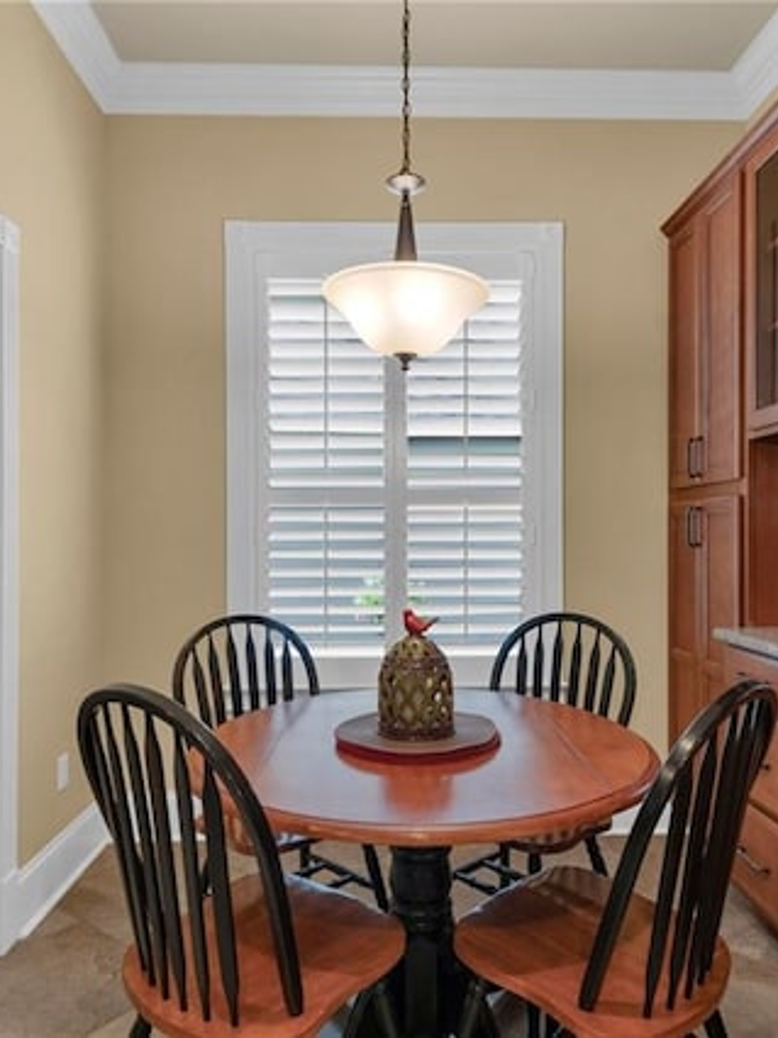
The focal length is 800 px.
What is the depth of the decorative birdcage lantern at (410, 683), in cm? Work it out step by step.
Opposite edges: (412, 608), (412, 741)
Real span ≈ 29.5 cm
Apparent span = 741 - 608 = 133 px
Depth = focal length · real span / apparent span = 800 · 29.5 / 133 = 177.4 cm
